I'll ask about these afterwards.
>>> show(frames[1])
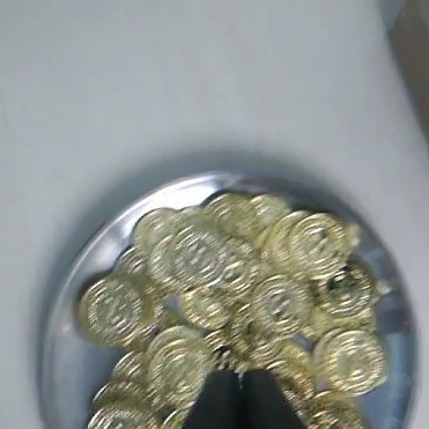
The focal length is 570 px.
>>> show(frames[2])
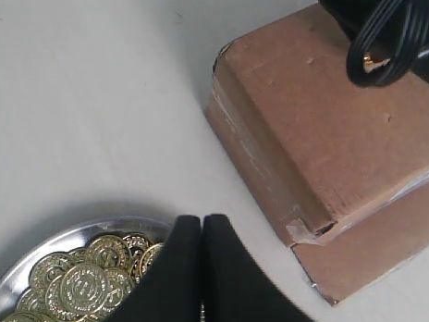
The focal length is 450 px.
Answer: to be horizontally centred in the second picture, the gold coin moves right.
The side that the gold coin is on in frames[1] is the right.
